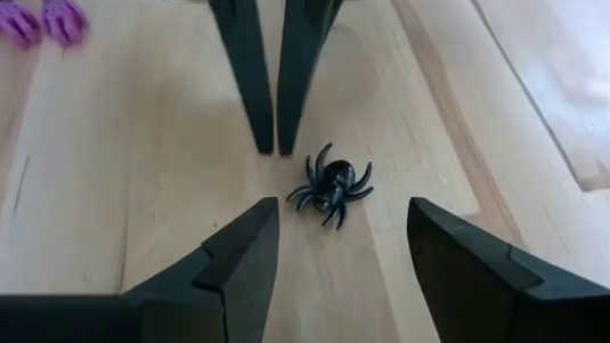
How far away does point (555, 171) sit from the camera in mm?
148

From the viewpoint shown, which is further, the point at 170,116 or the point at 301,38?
the point at 170,116

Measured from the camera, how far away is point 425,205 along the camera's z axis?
0.102m

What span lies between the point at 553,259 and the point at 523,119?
6.2cm

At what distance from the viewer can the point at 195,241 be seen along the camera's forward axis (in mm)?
135

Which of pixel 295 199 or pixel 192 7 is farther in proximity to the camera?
pixel 192 7

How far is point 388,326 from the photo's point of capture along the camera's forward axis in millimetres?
122

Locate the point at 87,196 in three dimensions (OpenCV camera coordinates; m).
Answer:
(-0.082, 0.009, 0.142)

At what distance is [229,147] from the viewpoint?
15.3 centimetres

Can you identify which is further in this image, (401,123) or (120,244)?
(401,123)

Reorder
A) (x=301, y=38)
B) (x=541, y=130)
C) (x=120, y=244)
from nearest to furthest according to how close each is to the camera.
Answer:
(x=301, y=38), (x=120, y=244), (x=541, y=130)

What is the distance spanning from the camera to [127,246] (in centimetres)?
13.4

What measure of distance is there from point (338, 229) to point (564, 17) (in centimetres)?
17.3

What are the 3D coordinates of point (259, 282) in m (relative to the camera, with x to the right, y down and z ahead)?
(-0.010, 0.024, 0.082)

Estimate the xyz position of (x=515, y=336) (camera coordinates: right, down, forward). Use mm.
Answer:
(35, 28, 62)

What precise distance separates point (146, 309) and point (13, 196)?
0.467ft

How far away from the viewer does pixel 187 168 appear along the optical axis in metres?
0.148

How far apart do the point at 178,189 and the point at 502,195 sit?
126mm

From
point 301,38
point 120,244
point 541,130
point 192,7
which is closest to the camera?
point 301,38

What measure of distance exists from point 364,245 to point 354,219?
1.0 cm

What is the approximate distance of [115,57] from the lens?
17.4 centimetres

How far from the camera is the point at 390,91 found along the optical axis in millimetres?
166

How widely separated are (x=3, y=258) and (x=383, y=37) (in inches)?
7.11
